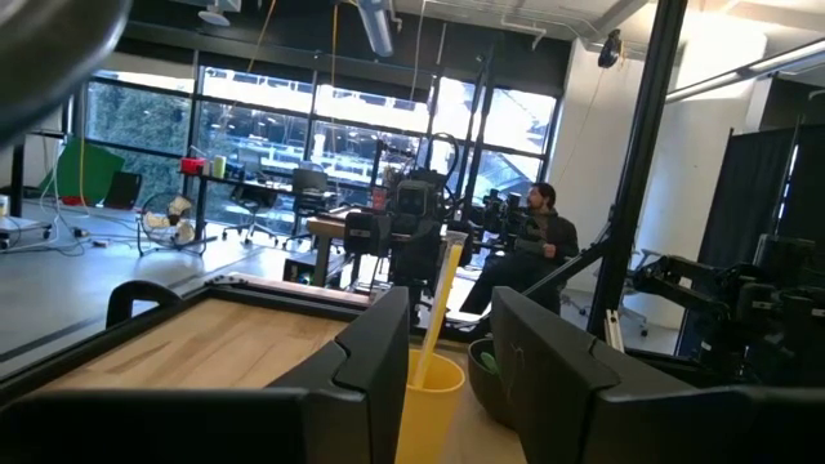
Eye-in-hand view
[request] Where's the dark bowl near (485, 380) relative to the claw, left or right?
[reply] Right.
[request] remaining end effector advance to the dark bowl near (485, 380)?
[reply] 31.0 cm.
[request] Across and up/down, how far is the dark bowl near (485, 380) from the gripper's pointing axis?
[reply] 7.2 cm to the right, 27.4 cm down.
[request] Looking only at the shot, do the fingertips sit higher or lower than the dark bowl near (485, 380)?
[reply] Higher.
